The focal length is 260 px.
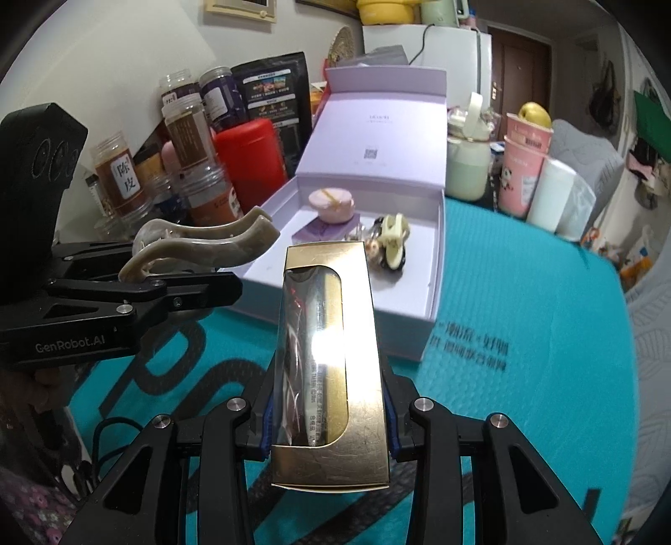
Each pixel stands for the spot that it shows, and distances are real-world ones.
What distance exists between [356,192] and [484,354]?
0.892ft

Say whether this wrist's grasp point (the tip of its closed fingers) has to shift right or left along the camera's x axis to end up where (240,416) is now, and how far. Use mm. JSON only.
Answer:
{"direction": "left", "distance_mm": 29}

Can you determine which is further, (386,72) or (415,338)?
(386,72)

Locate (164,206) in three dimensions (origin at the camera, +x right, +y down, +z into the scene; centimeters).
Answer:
(-25.2, -12.2, 32.2)

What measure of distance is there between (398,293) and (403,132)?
0.258 m

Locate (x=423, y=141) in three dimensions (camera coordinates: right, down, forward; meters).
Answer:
(0.138, -0.216, 0.323)

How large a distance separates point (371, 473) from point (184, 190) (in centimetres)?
36.4

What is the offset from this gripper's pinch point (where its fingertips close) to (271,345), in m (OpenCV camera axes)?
(-0.056, 0.019, 0.105)

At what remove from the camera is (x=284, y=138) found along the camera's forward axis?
1.331ft

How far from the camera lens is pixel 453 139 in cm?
32.7

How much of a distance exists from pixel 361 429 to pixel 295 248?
0.261 ft

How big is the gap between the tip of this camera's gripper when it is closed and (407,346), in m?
0.094

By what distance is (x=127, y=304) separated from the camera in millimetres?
83

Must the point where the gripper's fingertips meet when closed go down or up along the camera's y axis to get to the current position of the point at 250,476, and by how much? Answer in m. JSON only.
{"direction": "down", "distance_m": 0.108}

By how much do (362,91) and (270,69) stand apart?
0.176m

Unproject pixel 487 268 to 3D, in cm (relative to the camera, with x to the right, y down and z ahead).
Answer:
(19.1, -2.2, 27.2)

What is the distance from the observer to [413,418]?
7.2 cm

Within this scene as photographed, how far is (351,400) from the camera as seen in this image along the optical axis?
0.246 feet

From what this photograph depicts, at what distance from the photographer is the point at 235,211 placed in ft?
1.136

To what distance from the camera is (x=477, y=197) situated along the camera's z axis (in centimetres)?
38.4

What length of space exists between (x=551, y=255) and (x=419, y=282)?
0.226 m

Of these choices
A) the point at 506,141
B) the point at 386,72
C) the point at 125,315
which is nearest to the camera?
the point at 125,315

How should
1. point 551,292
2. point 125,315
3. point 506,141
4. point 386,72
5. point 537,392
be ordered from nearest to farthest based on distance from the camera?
1. point 125,315
2. point 537,392
3. point 551,292
4. point 506,141
5. point 386,72

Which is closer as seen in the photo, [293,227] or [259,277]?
[259,277]

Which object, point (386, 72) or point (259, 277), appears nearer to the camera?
point (259, 277)

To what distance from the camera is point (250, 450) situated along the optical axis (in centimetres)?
6.3

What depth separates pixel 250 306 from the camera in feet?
0.809
